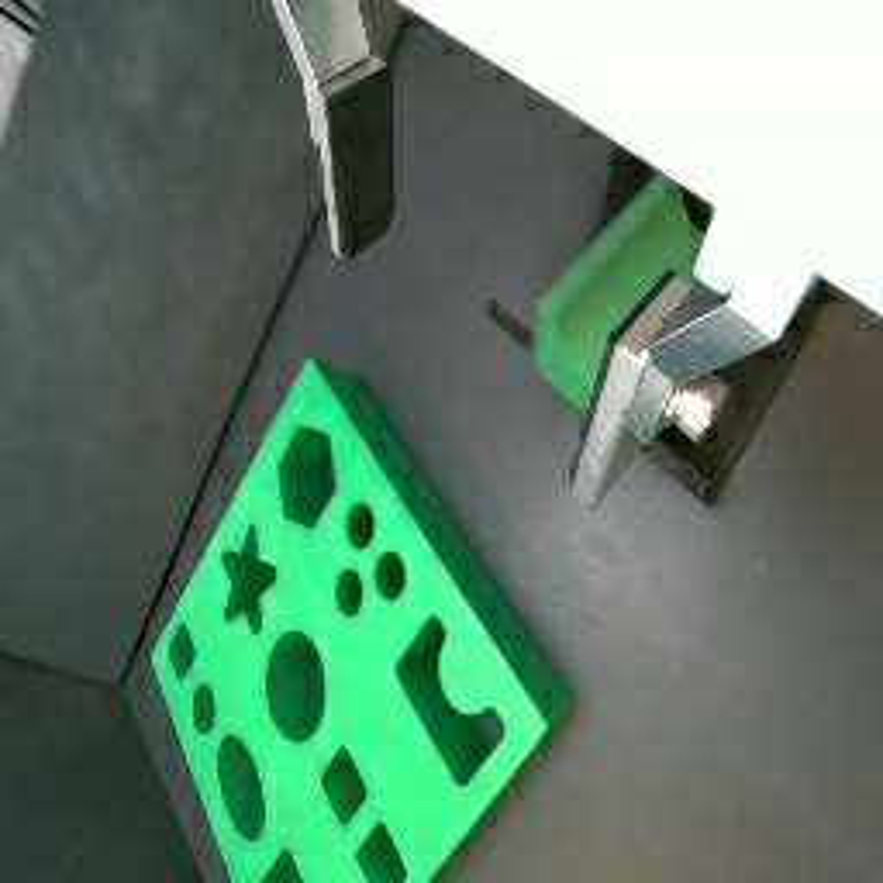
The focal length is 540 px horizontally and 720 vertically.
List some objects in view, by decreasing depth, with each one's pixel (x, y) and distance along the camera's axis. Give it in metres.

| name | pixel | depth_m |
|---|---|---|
| green plastic block | [346, 684] | 0.329 |
| green plastic block | [650, 239] | 0.266 |

